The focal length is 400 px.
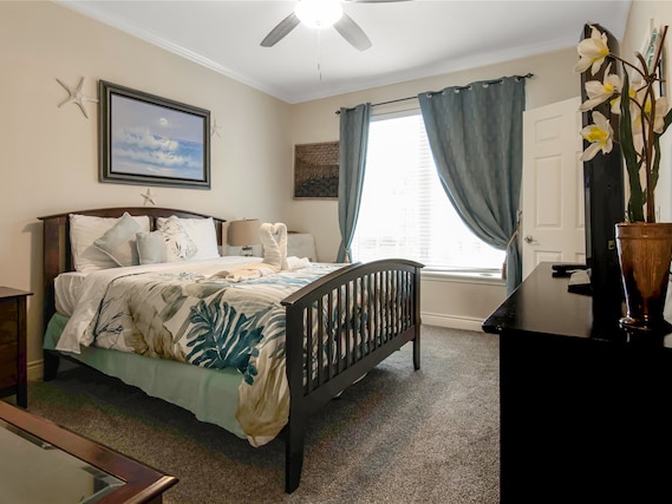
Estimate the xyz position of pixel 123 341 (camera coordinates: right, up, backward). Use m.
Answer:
(-1.19, -0.50, -2.20)

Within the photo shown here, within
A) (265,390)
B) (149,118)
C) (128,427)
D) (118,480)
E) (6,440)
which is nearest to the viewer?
(118,480)

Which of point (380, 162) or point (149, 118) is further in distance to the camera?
point (380, 162)

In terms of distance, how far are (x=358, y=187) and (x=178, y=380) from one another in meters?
3.18

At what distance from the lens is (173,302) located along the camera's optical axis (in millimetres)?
2037

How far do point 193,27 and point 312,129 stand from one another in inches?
77.7

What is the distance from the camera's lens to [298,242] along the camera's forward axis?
4.68 meters

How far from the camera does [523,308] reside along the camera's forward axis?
3.36ft

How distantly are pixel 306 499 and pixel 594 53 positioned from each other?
169 cm

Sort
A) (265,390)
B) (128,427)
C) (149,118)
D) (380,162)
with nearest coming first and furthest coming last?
(265,390) < (128,427) < (149,118) < (380,162)

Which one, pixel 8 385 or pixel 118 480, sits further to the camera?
pixel 8 385

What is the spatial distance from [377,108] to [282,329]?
353cm

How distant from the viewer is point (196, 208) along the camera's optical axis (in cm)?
386

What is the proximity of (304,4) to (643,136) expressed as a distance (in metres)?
2.12

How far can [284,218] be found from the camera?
510 centimetres

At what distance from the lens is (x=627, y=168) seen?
2.64ft

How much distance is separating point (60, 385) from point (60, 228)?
42.4 inches

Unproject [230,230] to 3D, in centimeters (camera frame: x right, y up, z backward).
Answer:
(-104, 21, -389)

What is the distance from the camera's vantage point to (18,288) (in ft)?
8.58

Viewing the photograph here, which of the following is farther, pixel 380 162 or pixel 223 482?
pixel 380 162

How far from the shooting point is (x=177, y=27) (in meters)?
3.26

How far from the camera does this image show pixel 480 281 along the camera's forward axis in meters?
4.01

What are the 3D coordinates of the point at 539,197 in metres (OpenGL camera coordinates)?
(1.69, 0.45, -3.40)
